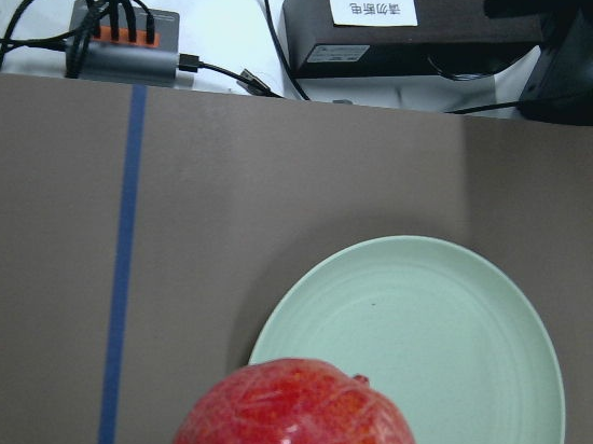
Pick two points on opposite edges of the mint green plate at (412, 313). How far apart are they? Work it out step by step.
True size: about 21.2 cm
Edges: (308, 273), (563, 436)
Size in the image = sqrt((563 - 308)^2 + (436 - 273)^2) = 303 px
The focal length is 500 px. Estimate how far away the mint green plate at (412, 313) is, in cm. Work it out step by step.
Depth = focal length * true size / size in the image = 500 * 21.2 / 303 = 35.0 cm
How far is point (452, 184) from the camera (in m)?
0.385
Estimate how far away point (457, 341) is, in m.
0.360
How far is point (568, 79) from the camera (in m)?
0.497
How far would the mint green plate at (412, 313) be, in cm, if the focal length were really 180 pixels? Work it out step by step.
Depth = focal length * true size / size in the image = 180 * 21.2 / 303 = 12.6 cm
